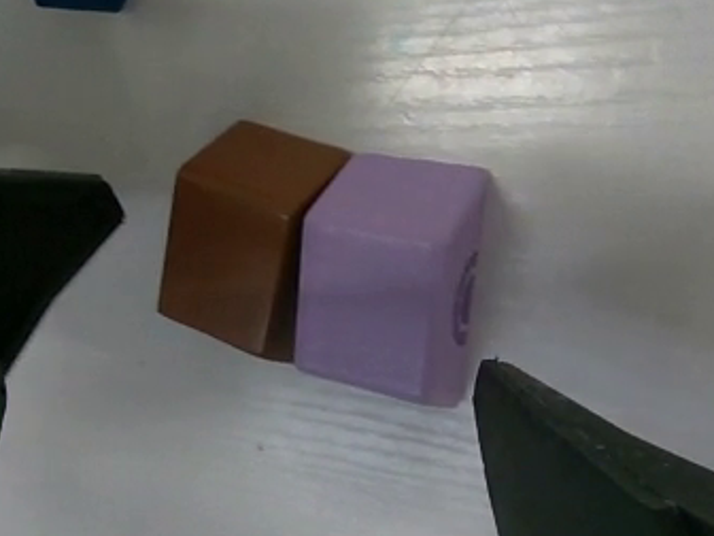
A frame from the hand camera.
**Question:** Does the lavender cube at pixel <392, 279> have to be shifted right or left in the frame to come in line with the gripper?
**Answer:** left

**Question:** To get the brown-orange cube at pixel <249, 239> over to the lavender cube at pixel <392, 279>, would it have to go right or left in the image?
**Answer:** right

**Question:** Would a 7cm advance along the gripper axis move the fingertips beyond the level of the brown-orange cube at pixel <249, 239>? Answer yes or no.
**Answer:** yes

